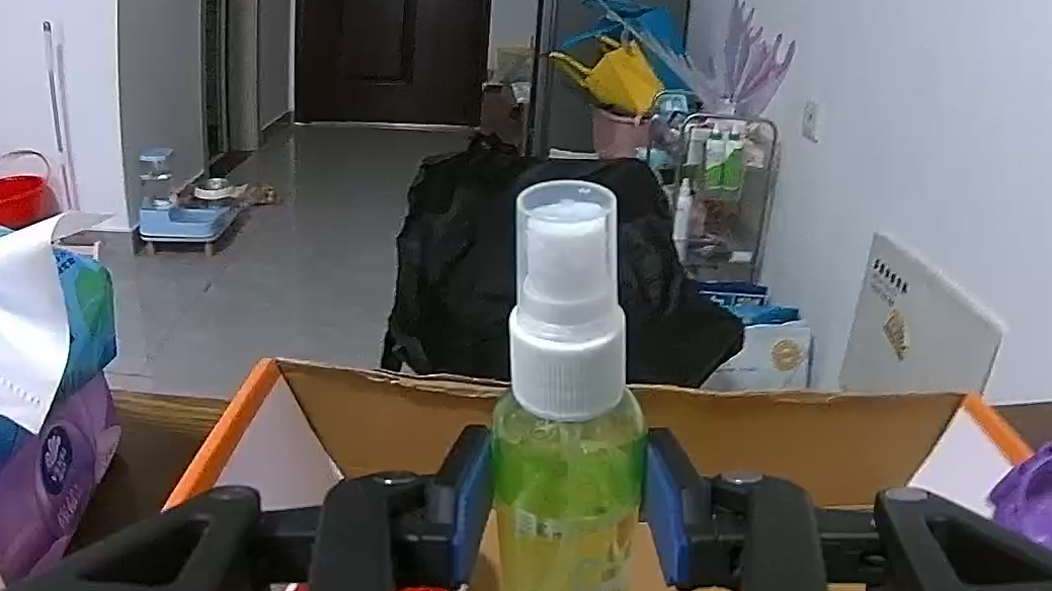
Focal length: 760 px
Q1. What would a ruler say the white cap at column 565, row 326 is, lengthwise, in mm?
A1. 43

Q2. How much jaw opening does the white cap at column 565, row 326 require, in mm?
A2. 18

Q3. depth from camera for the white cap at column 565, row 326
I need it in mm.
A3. 130

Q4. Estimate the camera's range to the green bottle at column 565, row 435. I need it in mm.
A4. 134

